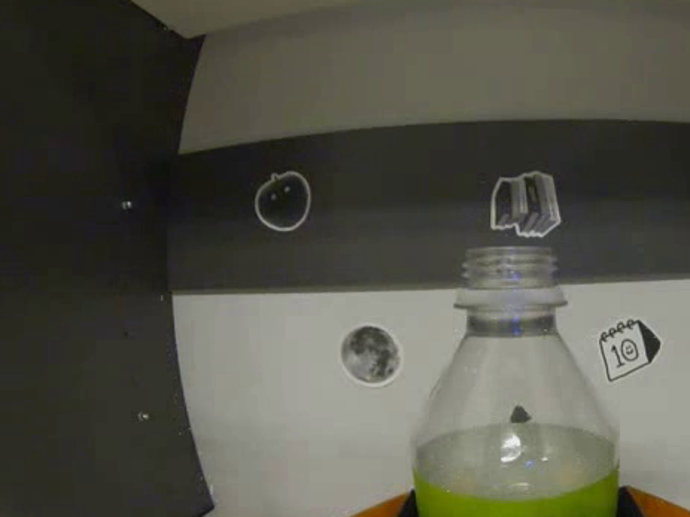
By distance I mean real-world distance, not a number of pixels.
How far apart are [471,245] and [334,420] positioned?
15.5cm

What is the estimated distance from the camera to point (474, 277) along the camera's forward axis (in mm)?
120

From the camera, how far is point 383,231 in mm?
291

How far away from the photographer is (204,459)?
1.105 feet

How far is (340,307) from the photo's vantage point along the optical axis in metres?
0.298

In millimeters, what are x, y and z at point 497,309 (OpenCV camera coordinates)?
(37, 14, 114)

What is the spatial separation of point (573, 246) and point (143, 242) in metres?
0.282

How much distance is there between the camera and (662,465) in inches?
9.21

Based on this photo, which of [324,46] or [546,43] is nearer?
[546,43]

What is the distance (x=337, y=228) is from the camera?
300 mm

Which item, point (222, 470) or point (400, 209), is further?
point (222, 470)

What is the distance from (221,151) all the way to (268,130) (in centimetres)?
3.9

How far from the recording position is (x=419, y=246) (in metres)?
0.284

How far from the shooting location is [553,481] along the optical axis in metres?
0.093

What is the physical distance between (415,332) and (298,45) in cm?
24.0

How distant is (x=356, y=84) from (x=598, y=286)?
213 millimetres

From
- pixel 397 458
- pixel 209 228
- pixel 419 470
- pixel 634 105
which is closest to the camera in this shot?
pixel 419 470

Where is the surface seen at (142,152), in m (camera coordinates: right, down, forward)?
(-0.149, -0.081, 0.308)

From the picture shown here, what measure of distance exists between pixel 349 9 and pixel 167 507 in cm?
40.8

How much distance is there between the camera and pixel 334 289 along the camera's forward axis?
11.81 inches

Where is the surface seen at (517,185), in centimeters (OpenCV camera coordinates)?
(9.9, -5.0, 26.7)

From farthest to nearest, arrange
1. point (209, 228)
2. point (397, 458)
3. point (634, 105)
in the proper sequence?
1. point (209, 228)
2. point (397, 458)
3. point (634, 105)

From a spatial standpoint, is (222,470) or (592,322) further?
(222,470)
